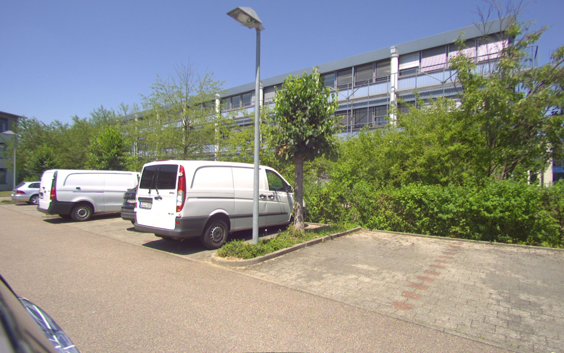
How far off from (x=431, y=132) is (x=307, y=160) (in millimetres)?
4319

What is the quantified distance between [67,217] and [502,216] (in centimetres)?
1443

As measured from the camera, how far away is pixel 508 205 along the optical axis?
660cm

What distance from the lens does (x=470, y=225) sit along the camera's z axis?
23.8ft

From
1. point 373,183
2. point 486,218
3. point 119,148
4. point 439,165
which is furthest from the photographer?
point 119,148

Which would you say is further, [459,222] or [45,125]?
[45,125]

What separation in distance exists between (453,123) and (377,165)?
2459 mm

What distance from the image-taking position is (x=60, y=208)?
33.5 feet

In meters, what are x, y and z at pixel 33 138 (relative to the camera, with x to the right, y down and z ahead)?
(-26.75, -3.92, 32.11)

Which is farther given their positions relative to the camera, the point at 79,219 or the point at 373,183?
the point at 79,219

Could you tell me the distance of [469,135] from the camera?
8.53 metres

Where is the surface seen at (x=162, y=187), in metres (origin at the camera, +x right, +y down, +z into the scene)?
(-2.36, 0.24, 5.98)

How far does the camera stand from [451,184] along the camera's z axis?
24.4 ft

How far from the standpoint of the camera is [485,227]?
6815mm

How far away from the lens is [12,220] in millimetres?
11468

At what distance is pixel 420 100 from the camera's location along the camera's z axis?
8.34 meters

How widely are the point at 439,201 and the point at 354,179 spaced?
340 centimetres

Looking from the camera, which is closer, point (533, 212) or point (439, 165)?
point (533, 212)

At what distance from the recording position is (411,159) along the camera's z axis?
9.82m

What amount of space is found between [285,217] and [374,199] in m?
2.86

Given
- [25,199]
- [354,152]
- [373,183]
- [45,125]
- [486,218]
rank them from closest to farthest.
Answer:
1. [486,218]
2. [373,183]
3. [354,152]
4. [25,199]
5. [45,125]

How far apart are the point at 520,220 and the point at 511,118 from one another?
8.30 ft

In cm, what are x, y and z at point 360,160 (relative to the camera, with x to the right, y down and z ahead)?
(321, -56, 1133)
